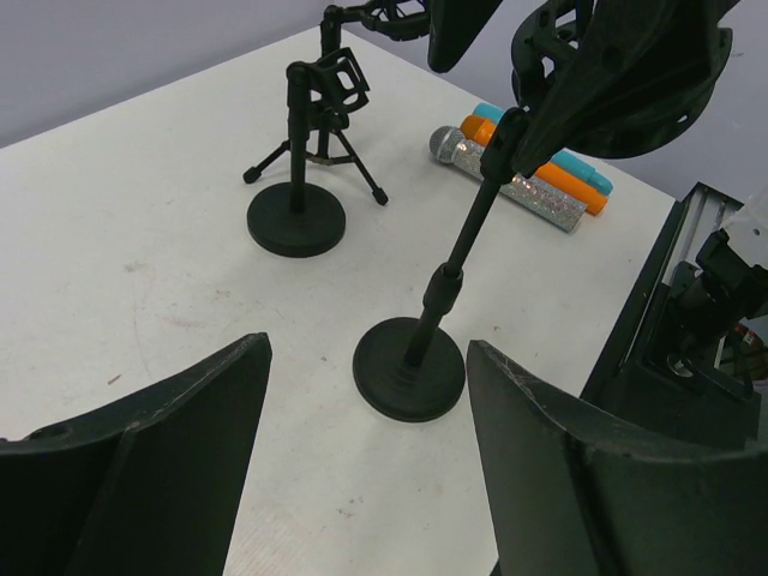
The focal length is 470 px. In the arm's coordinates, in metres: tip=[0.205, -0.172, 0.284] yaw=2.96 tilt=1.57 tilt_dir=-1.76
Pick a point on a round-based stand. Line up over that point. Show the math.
Round-based stand: pixel (409, 395)
Spot straight below the gripper: (317, 540)
Error right in the image ~ 0.071 m
Error up in the image ~ 0.121 m
Image right, in the arm's axes = (cos(yaw), sin(yaw)) = (cos(2.96), sin(2.96)) = (-0.984, 0.181)
Image up, in the arm's axes = (-sin(yaw), cos(yaw)) = (-0.181, -0.984)
Move = error right * image right + error up * image up = 0.071 * (-0.984, 0.181) + 0.121 * (-0.181, -0.984) = (-0.092, -0.106) m
New position = tip + move = (0.205, -0.172) + (-0.092, -0.106) = (0.113, -0.278) m
Length of the move = sqrt((-0.092)**2 + (-0.106)**2) = 0.140 m
Lined up already (within 0.02 m)? 0.140 >= 0.02, so no
